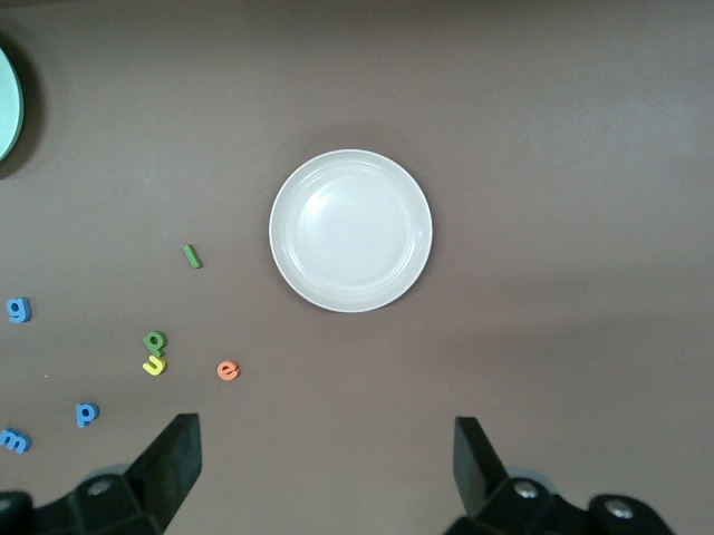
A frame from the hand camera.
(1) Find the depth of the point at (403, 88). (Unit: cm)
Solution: 52.7cm.
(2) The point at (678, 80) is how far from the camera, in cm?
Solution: 51.7cm.
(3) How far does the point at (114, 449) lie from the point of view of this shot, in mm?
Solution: 600mm.
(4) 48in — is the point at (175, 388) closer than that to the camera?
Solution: Yes.
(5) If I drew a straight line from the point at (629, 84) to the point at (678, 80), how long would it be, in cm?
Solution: 5.8cm.
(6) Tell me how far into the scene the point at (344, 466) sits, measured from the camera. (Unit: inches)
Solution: 23.3in.
